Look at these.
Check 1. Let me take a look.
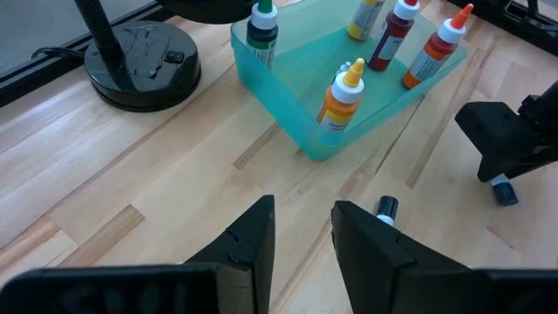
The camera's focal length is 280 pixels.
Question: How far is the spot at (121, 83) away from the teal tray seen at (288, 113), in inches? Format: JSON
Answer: {"result_in": 7.2}

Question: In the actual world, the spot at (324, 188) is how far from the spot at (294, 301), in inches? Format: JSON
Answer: {"result_in": 4.6}

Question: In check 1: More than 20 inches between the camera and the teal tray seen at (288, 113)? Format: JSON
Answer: {"result": false}

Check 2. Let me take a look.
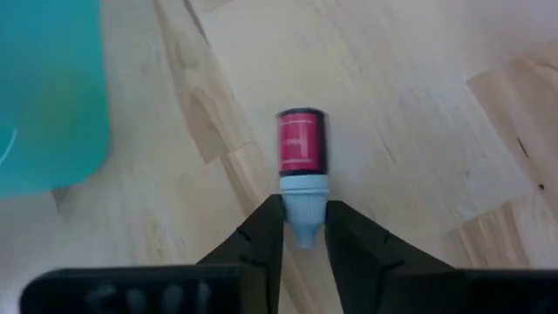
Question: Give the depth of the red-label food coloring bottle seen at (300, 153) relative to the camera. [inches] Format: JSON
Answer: {"result_in": 3.9}

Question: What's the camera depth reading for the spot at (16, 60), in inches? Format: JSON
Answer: {"result_in": 3.4}

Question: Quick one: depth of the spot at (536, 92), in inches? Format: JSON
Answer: {"result_in": 4.4}

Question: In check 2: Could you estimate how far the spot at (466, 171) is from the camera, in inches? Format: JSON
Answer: {"result_in": 4.2}

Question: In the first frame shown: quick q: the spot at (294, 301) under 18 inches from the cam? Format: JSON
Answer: {"result": true}

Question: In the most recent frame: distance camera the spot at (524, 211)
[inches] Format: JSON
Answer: {"result_in": 4.1}

